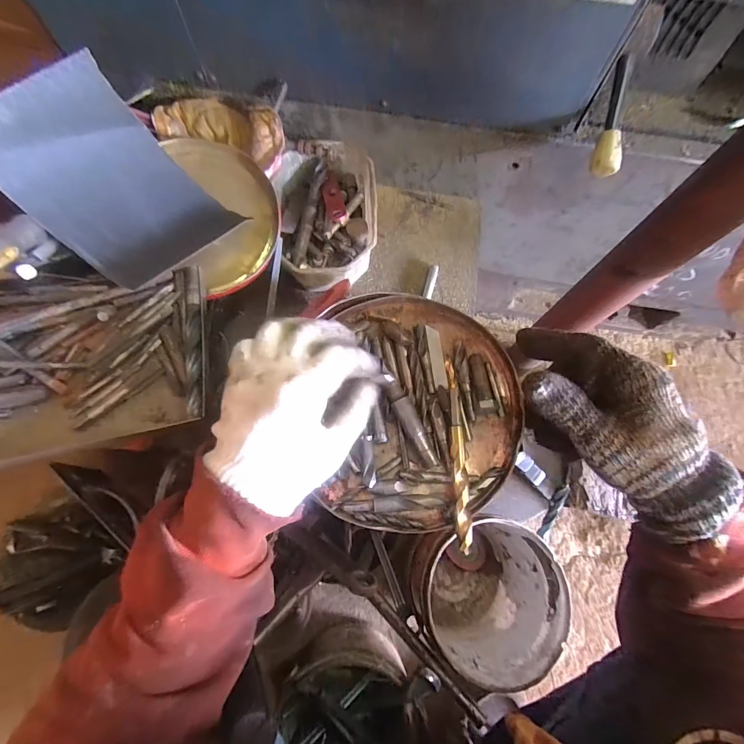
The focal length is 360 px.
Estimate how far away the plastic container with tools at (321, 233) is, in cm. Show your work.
Edges: (324, 140), (324, 291)
Physical size ~ 18.1 cm
Size in pixels = 291 - 140 = 151 px
Depth = focal length * physical size / size in pixels = 360 * 18.1 / 151 = 43.2 cm
